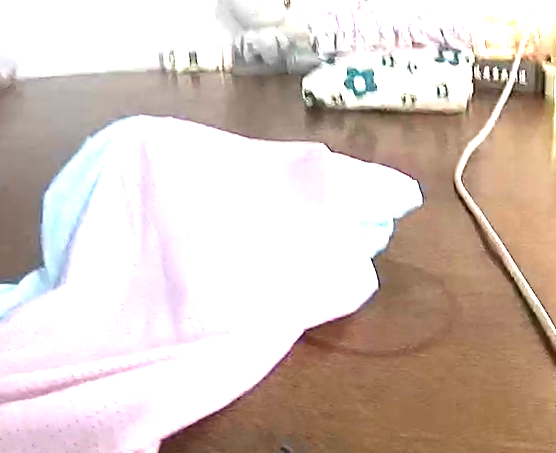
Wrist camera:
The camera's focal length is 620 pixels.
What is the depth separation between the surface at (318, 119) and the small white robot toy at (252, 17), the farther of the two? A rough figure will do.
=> approximately 228 millimetres
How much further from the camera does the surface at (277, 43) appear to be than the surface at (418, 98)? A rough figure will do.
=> approximately 239 millimetres
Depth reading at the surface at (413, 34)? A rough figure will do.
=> approximately 526 millimetres
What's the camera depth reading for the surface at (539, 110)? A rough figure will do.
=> approximately 587 millimetres
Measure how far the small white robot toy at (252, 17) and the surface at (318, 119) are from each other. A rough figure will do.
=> approximately 293 millimetres
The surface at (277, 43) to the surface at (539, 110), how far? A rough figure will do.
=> approximately 347 millimetres
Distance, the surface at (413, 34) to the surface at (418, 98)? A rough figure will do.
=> approximately 57 millimetres
